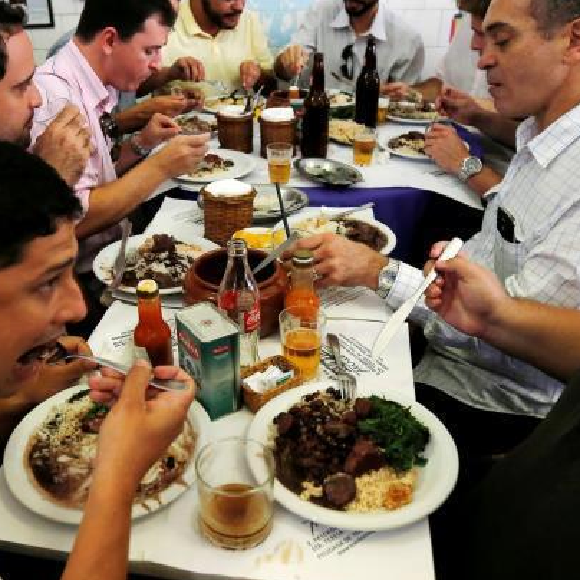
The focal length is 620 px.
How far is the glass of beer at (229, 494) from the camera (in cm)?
118.9
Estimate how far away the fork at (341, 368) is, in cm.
149.1
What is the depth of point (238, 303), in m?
1.626
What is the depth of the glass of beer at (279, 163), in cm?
266.0
